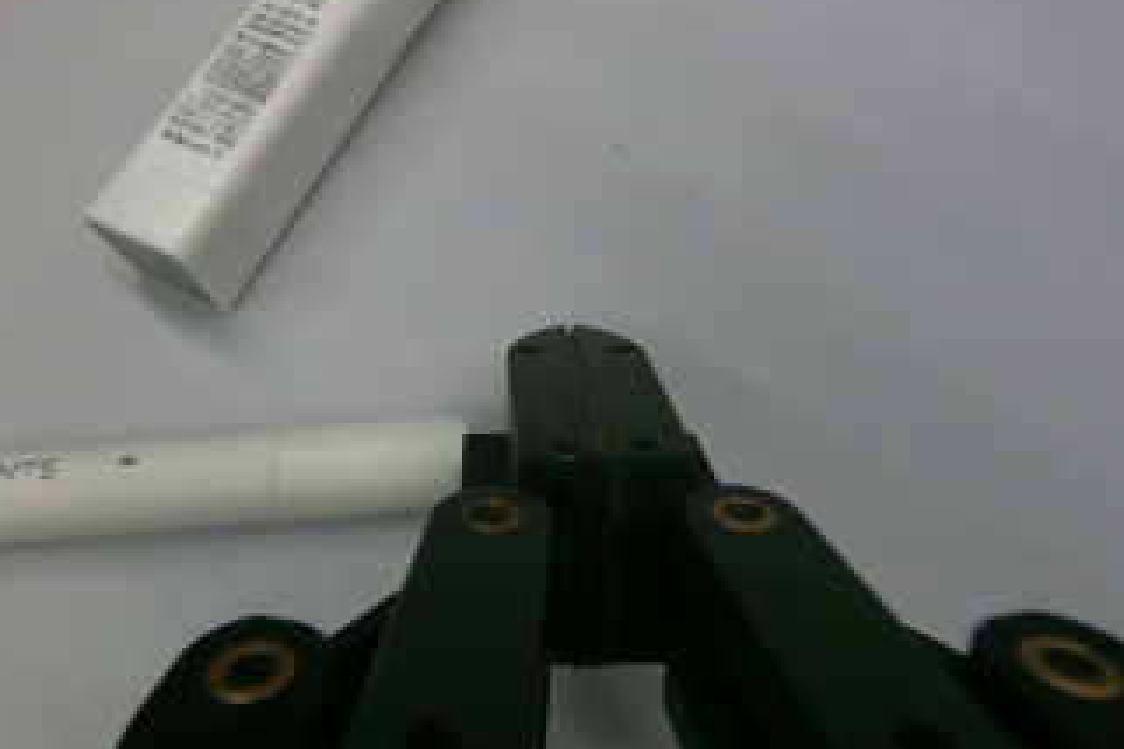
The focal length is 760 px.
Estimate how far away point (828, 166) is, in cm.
13.2
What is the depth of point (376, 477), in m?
0.102
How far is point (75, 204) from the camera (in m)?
0.134
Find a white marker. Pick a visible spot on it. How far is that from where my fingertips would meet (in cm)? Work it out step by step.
Where the fingertips would meet: at (563, 383), depth ≈ 11.2 cm
White marker: at (362, 470), depth ≈ 10.2 cm
Ahead = object depth − fingertip depth = 10.2 − 11.2 = -1.0 cm
Right of the fingertips ≈ -2.8 cm
Down from the fingertips ≈ 1.1 cm
Total distance = √(ahead² + right² + down²) = √((-1.0)² + (-2.8)² + 1.1²) = 3.2 cm
